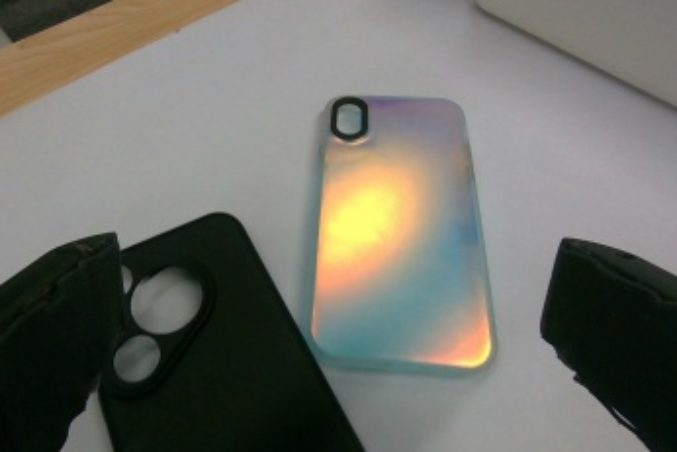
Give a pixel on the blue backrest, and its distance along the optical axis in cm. Not in the image
Point to the iridescent phone case, then give the depth in cm. column 404, row 265, 18.8 centimetres
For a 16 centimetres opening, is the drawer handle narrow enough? No drawer handle visible
Point to the black phone case. column 231, row 372
